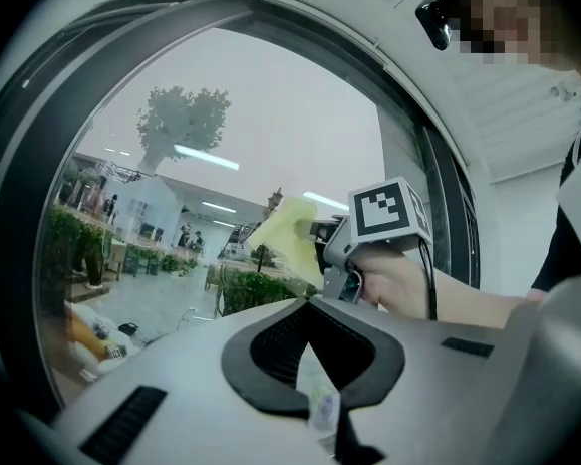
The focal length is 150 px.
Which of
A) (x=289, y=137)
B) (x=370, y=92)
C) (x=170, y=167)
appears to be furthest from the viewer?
(x=370, y=92)

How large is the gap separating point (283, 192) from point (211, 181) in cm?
26.4

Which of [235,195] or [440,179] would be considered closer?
[235,195]

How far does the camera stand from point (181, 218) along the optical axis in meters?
0.501

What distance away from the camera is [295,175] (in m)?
0.579

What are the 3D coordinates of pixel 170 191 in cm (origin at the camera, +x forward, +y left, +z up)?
(47.8, 45.2, 14.7)

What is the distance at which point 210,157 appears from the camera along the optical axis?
476 millimetres

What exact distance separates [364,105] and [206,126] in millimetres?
1014

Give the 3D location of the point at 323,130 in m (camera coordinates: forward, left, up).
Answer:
(0.640, -0.156, 0.505)

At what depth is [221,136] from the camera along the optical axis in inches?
19.29

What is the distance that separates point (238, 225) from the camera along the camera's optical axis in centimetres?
54.6

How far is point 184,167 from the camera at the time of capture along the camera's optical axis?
0.454 meters

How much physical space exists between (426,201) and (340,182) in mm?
777

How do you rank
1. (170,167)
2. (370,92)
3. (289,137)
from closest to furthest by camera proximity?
(170,167) → (289,137) → (370,92)

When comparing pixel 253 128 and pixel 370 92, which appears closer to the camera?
pixel 253 128

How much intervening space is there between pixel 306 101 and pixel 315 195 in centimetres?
51.1

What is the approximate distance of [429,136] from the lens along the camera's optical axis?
824mm

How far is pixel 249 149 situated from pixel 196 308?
630 mm

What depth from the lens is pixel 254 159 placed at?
1.761ft

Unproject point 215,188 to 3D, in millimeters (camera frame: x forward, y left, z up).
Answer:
(492, 265, 152)

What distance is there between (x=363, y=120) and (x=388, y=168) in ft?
1.171

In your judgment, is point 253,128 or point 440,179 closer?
point 253,128

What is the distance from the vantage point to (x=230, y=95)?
49.6cm
